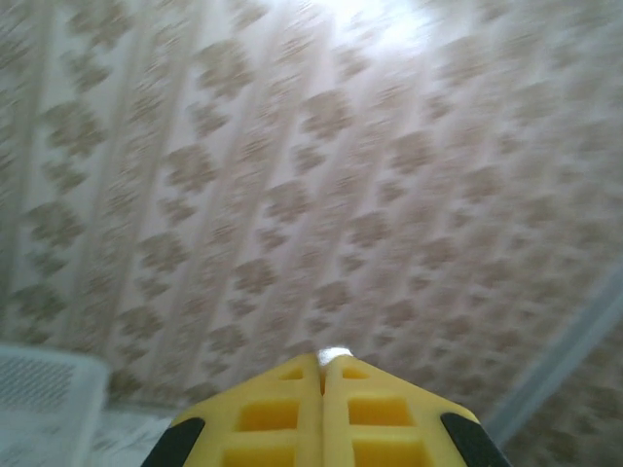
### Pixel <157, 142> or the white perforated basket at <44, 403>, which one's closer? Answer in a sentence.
When the white perforated basket at <44, 403> and pixel <157, 142> are compared by distance to the camera, the closer is pixel <157, 142>.

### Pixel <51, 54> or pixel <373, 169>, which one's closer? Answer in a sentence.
When pixel <373, 169> and pixel <51, 54> are compared by distance to the camera, the closer is pixel <51, 54>.

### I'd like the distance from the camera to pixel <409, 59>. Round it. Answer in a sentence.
The camera sees pixel <409, 59> at a depth of 19 inches.

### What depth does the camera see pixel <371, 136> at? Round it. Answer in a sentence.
The camera sees pixel <371, 136> at a depth of 21 inches.

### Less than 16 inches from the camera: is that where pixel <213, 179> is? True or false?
False

